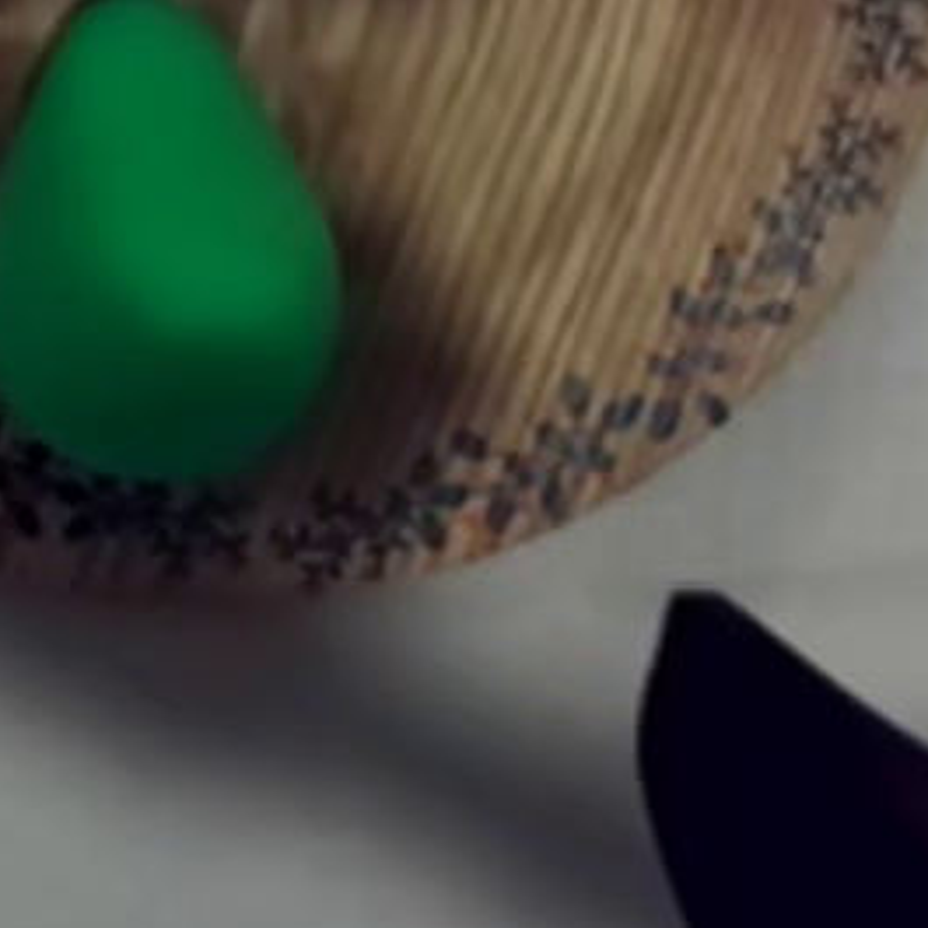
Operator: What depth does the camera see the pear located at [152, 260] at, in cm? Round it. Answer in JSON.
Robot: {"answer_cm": 21}
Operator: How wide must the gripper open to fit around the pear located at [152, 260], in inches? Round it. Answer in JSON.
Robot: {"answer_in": 2}
